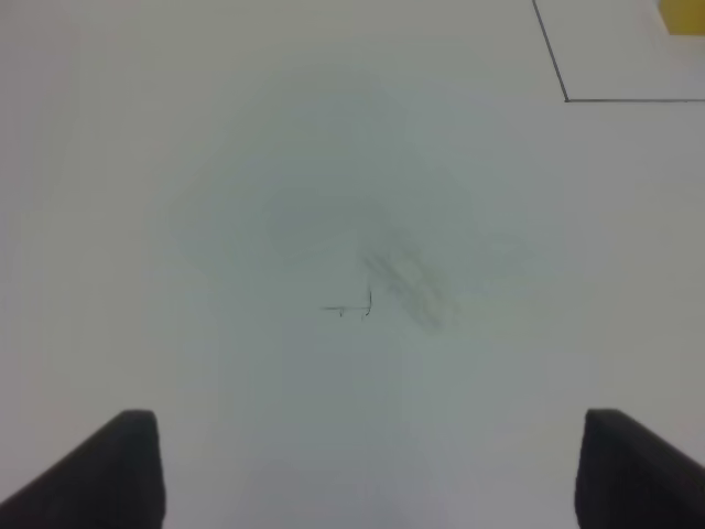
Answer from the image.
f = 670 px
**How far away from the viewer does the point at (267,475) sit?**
The distance from the camera to the point at (267,475) is 34.6 cm.

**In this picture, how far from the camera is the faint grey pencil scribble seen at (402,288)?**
The faint grey pencil scribble seen at (402,288) appears at a camera distance of 41.0 cm.

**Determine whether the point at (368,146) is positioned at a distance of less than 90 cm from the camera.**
Yep

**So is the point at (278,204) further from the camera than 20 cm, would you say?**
Yep

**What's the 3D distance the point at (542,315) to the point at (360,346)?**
The straight-line distance between the point at (542,315) and the point at (360,346) is 11.1 cm.

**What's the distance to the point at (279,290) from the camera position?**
From the viewpoint of this photo, the point at (279,290) is 40.8 cm away.

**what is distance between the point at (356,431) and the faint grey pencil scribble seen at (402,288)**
The Euclidean distance from the point at (356,431) to the faint grey pencil scribble seen at (402,288) measures 9.4 cm.

